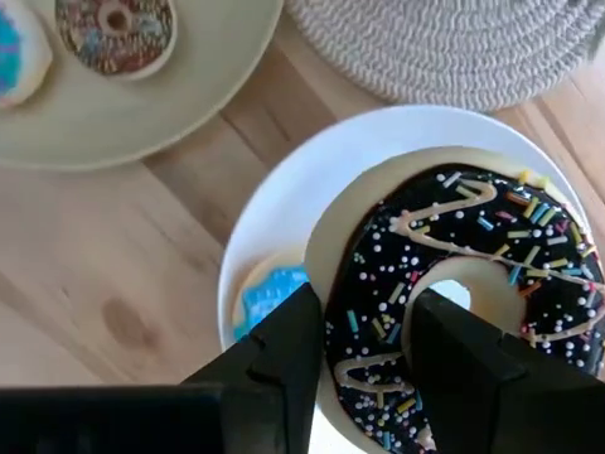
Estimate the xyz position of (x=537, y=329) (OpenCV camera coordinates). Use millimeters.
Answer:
(56, 25, 94)

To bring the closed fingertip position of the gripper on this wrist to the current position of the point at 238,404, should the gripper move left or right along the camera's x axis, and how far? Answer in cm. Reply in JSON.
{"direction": "left", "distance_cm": 2.3}

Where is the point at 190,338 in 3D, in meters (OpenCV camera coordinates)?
(-0.060, 0.060, 0.224)

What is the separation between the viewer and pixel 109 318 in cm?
22.0

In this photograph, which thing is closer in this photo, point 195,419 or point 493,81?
point 195,419

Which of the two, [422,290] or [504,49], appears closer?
[422,290]

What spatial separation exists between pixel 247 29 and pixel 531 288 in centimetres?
16.0

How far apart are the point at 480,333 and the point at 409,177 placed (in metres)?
0.036

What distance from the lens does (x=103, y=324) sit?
220 millimetres

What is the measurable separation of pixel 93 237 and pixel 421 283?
18.3 cm

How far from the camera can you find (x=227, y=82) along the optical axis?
0.605 feet

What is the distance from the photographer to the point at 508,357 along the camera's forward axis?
0.063 m

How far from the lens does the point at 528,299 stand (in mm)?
93

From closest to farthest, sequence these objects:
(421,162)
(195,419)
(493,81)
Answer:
(195,419) < (421,162) < (493,81)

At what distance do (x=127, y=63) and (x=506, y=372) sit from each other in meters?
0.192

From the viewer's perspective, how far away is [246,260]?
19.5cm

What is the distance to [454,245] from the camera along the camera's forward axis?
0.292ft

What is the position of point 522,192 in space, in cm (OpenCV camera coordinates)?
(4.9, -0.8, 8.8)

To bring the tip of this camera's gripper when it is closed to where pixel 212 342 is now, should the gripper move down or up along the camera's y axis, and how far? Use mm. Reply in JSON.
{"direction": "down", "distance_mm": 43}

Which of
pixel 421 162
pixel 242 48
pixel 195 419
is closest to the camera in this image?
pixel 195 419

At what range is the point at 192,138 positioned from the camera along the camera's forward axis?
0.691ft

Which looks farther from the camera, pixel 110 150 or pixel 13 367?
pixel 13 367

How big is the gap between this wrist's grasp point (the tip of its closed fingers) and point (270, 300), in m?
0.083

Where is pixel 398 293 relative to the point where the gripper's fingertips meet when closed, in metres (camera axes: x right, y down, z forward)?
(0.004, -0.004, -0.019)

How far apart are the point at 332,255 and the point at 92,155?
14.9 cm

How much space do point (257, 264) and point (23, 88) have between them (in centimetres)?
13.0

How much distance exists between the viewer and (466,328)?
2.93 inches
